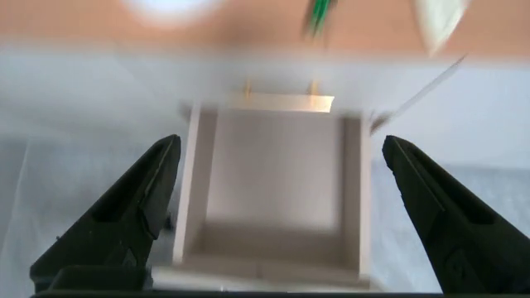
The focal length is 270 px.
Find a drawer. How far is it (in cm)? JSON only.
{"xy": [273, 219], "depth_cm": 64.1}
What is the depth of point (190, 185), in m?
0.514
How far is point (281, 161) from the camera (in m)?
0.667
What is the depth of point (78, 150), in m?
1.069
